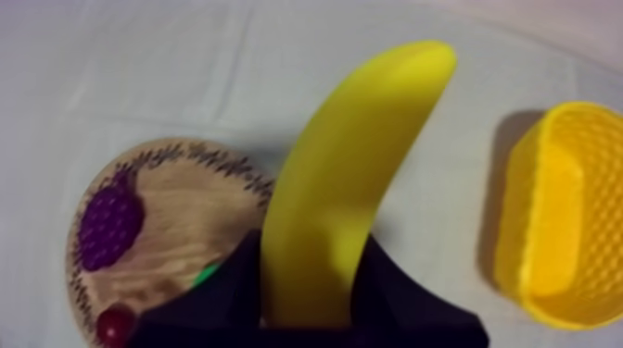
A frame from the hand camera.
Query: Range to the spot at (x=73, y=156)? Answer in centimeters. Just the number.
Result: 38
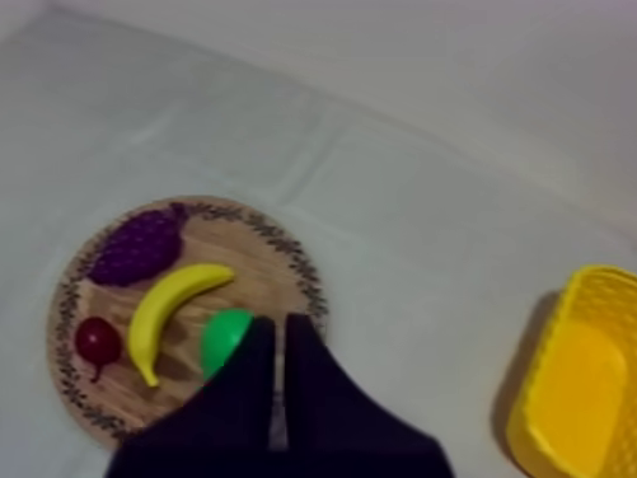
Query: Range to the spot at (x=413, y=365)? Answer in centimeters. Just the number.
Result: 49
